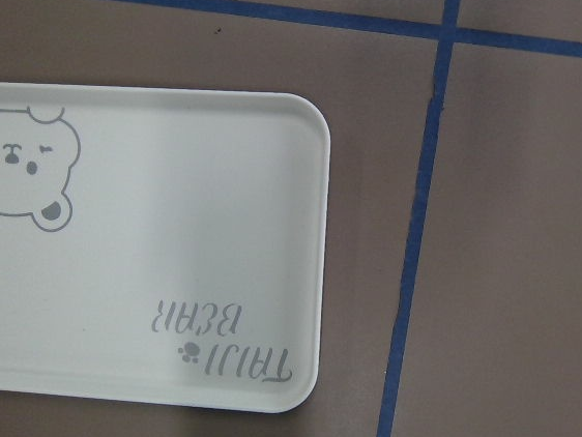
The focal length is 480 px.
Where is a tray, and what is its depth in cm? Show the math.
Location: (164, 210)
Edges: (153, 402), (166, 89)
Apparent span = sqrt((166 - 153)**2 + (402 - 89)**2) = 313 px
Real span ~ 22.4 cm
Depth = focal length * real span / apparent span = 480 * 22.4 / 313 = 34.4 cm
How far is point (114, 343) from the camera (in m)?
0.35
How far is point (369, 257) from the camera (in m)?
0.34
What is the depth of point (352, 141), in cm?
33.6
